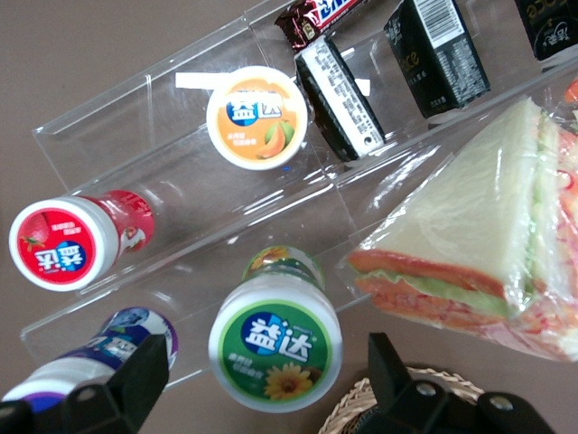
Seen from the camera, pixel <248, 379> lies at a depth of 0.14 metres.
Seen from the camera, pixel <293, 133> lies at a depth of 0.19 metres.
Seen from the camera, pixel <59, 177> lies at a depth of 0.36 metres.
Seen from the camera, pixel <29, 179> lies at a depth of 0.36 metres.
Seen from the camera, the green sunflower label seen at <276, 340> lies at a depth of 0.14 metres.
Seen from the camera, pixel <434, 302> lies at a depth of 0.15 metres.
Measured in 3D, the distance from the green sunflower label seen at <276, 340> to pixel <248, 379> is 0.02 metres.
